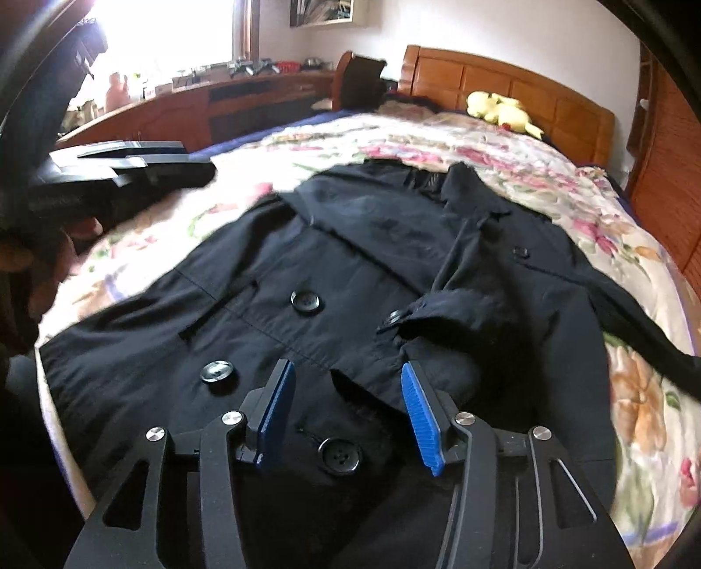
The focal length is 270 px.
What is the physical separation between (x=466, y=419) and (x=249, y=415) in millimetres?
69

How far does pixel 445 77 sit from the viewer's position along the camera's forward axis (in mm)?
1199

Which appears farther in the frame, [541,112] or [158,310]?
[541,112]

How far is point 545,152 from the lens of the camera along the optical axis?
3.156 feet

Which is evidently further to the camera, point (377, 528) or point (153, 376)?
point (153, 376)

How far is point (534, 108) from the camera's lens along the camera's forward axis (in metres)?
1.01

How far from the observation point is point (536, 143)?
39.48 inches

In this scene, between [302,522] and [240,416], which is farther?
[302,522]

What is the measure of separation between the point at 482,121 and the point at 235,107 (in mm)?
1295

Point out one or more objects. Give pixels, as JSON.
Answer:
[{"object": "coat", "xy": [394, 272]}]

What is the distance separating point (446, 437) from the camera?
0.234 ft

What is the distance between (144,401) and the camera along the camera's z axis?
17.4 cm

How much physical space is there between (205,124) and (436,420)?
1381 millimetres

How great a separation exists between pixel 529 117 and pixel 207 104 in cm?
170.6

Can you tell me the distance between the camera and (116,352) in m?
0.20

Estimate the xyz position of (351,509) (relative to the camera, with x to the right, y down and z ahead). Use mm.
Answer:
(3, 135, 138)

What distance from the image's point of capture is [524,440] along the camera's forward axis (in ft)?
0.21

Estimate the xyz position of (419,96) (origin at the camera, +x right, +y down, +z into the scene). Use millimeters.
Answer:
(464, -1278, 1345)
